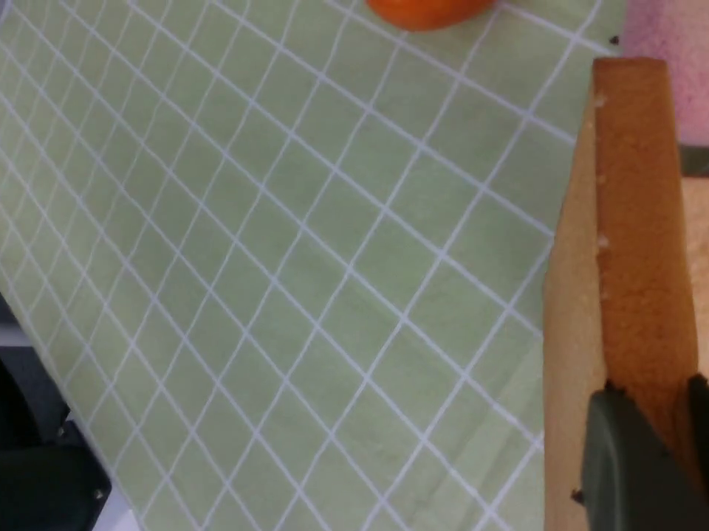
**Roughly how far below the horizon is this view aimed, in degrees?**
approximately 48°

